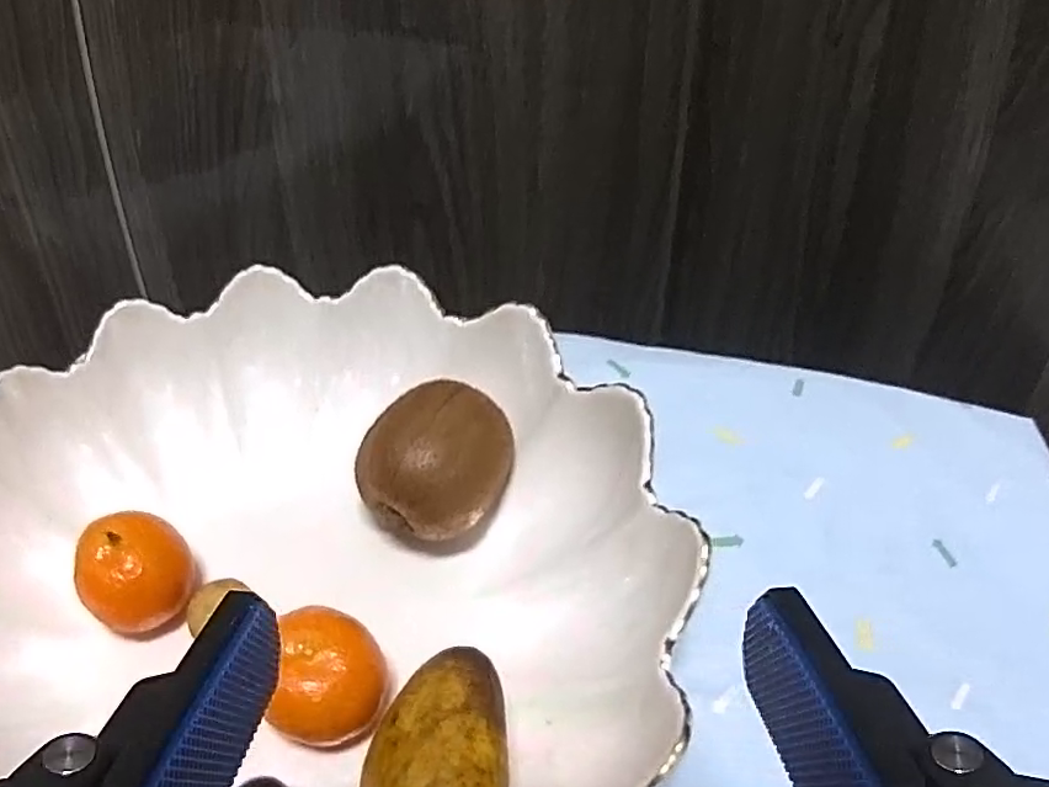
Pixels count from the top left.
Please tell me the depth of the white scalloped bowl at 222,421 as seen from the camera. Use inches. 12.5 inches
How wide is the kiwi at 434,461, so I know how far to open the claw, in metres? 0.053 metres
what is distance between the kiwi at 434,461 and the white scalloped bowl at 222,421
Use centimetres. 11.2 centimetres
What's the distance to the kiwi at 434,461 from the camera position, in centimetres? 26.7 centimetres
